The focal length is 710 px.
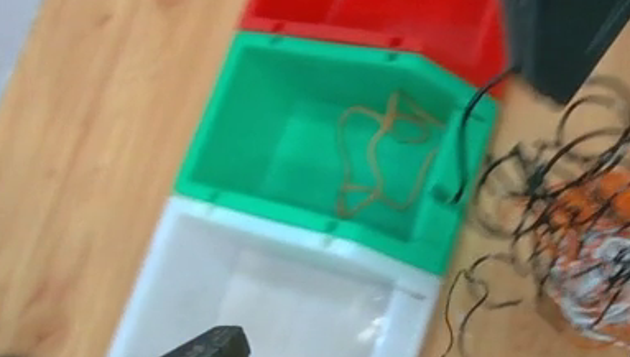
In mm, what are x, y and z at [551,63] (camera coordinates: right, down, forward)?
(49, -24, 145)

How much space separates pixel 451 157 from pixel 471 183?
0.02 m

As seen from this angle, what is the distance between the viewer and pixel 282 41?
49.4 centimetres

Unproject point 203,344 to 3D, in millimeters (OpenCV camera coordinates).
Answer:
(-21, 32, 137)

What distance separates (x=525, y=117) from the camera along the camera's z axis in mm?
478

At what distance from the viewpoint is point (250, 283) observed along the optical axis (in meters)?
0.53

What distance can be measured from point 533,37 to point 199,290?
1.328 feet

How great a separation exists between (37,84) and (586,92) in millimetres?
499

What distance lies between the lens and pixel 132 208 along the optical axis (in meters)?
0.61

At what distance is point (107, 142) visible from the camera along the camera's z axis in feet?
2.13

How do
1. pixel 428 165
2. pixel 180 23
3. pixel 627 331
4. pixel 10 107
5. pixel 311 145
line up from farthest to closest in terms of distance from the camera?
pixel 10 107, pixel 180 23, pixel 311 145, pixel 428 165, pixel 627 331

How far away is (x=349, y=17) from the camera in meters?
0.58

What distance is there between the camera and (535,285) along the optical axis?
432mm

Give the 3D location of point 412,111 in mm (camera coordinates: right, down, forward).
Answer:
(67, -45, 489)

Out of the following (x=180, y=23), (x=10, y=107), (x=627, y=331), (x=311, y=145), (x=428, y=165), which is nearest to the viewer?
(x=627, y=331)

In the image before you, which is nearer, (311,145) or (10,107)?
(311,145)

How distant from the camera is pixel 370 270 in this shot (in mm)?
420

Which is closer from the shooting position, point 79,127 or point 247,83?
point 247,83

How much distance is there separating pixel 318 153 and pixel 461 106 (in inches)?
5.12

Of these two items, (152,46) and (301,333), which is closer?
(301,333)

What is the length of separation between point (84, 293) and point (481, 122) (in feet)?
1.14

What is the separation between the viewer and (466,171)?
17.61 inches

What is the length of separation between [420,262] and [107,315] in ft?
0.91
